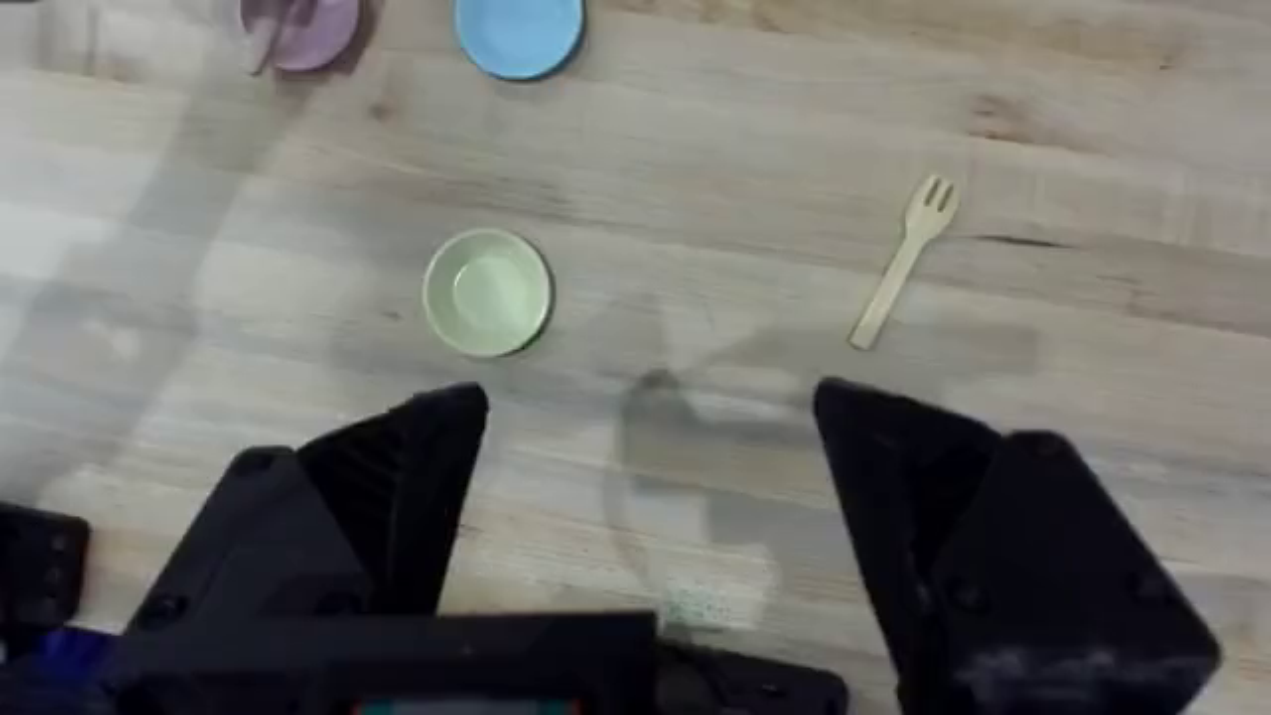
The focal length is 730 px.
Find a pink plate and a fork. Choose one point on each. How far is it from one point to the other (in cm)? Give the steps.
Pink plate: at (320, 48), depth ≈ 45.7 cm
Fork: at (934, 205), depth ≈ 43.3 cm
Difference across the image ≈ 39.1 cm
Depth difference = 45.7 - 43.3 = 2.4 cm
Distance = √(difference across the image² + depth difference²) = √(39.1² + 2.4²) = 39.2 cm
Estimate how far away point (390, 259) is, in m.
0.46
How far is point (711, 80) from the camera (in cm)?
44.8
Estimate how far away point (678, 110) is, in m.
0.45
